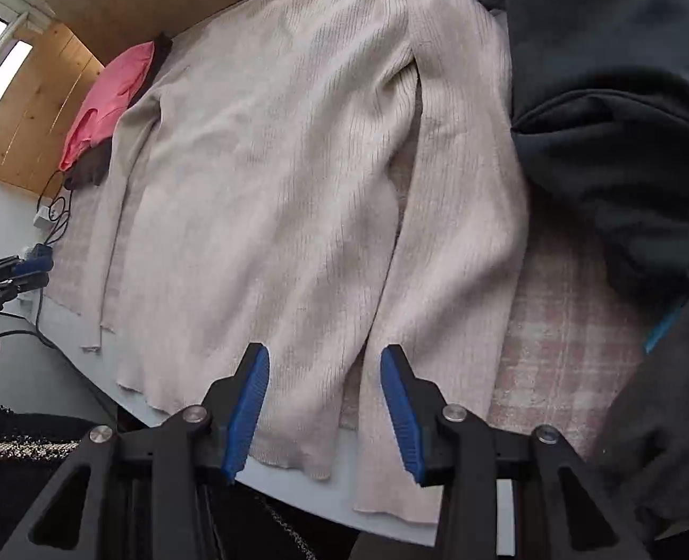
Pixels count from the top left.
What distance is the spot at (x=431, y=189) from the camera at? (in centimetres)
19.9 centimetres
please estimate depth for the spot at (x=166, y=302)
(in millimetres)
270 millimetres
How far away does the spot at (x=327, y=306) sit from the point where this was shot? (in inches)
8.4 inches
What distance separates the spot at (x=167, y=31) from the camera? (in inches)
17.0 inches
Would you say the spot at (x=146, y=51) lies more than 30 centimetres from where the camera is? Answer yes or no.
Yes
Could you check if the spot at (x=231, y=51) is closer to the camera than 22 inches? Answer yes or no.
Yes
